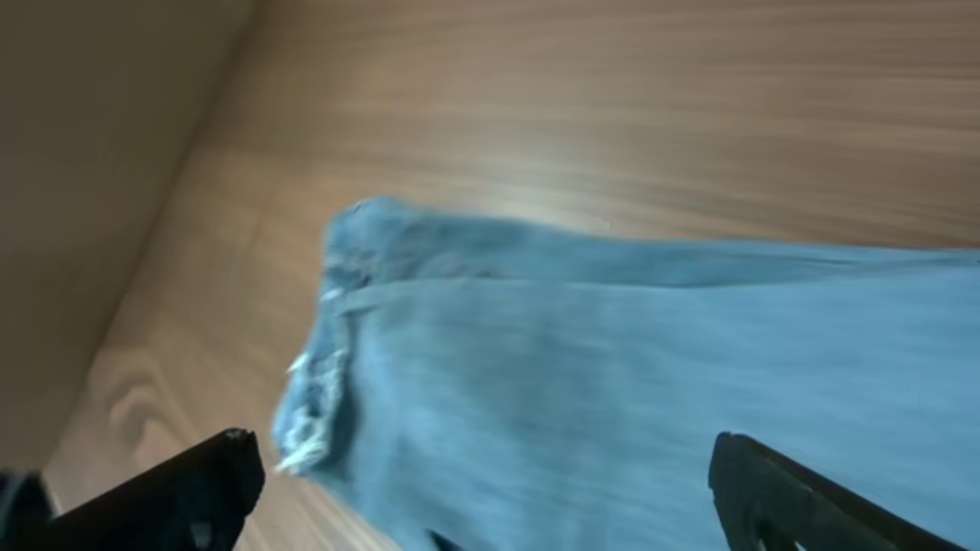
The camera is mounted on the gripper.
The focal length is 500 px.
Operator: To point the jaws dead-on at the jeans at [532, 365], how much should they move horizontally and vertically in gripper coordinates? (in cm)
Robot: Move the gripper 2.6 cm right and 9.8 cm down.
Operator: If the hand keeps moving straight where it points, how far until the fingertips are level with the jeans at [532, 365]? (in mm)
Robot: Around 172 mm forward.
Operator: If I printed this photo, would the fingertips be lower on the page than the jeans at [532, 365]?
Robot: Yes.
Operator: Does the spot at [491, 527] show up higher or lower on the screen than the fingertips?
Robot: The spot at [491, 527] is lower in the photo.
